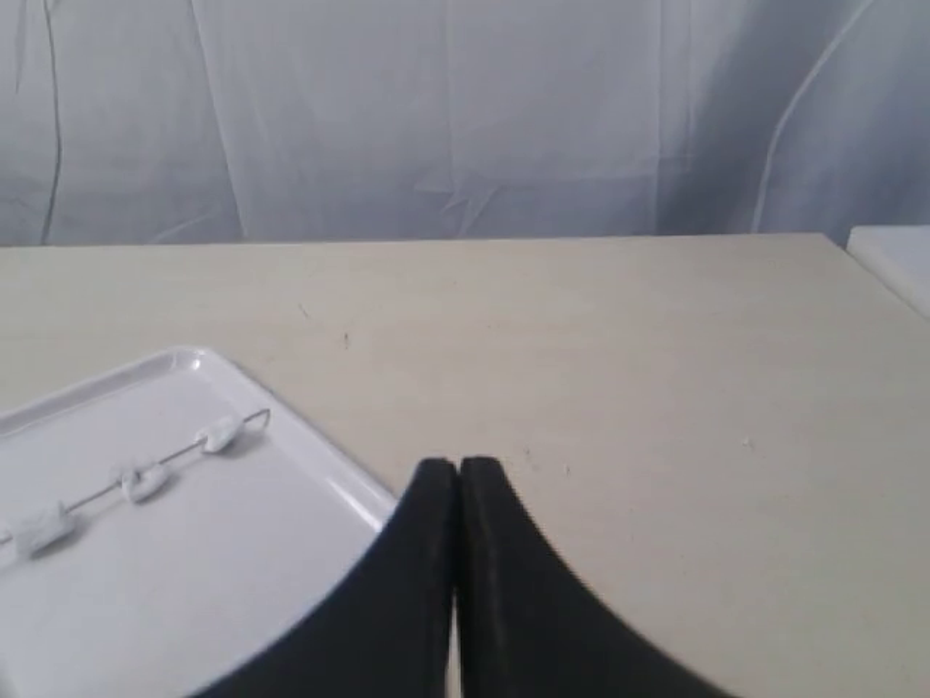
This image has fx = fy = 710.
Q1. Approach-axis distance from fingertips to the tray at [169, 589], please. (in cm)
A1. 17.5 centimetres

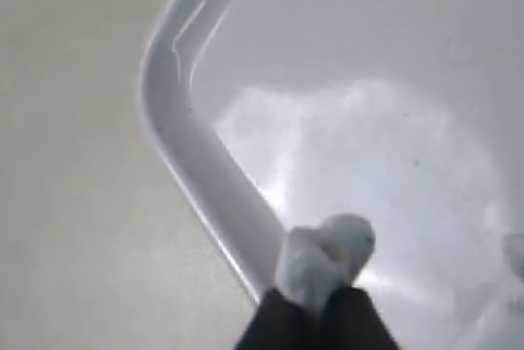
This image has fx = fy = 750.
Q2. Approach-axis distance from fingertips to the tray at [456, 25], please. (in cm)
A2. 9.8 centimetres

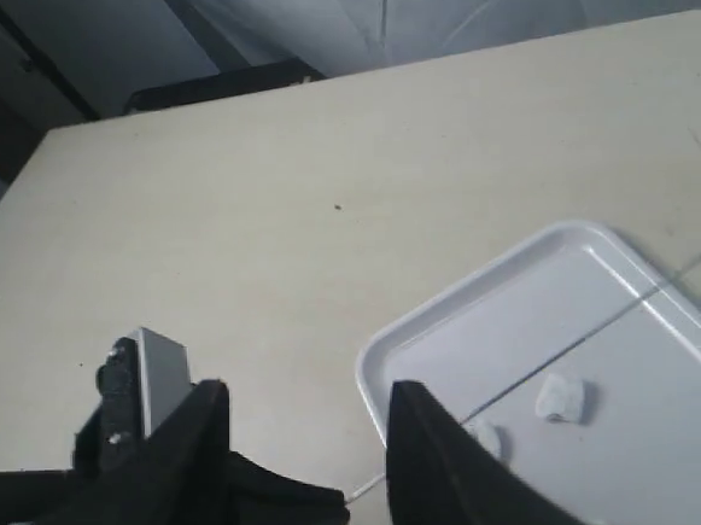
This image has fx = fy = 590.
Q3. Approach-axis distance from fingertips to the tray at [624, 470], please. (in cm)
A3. 15.5 centimetres

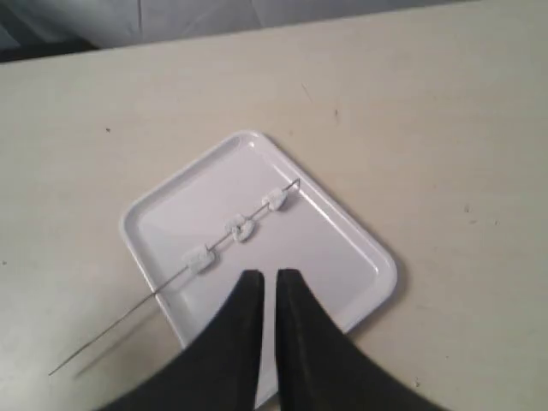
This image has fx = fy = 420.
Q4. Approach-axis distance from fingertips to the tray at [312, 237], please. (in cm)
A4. 26.9 centimetres

